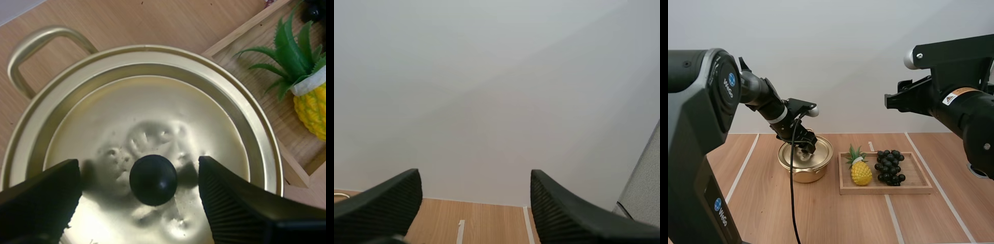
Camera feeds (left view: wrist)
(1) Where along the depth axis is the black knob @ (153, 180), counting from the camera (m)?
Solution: about 0.101 m
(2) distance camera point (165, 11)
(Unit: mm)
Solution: about 230 mm
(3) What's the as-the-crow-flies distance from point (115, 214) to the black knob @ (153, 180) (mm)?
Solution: about 41 mm
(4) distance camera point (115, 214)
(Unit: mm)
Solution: about 122 mm
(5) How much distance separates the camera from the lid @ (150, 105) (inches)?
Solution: about 5.4 in
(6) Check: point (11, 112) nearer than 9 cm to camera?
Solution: no
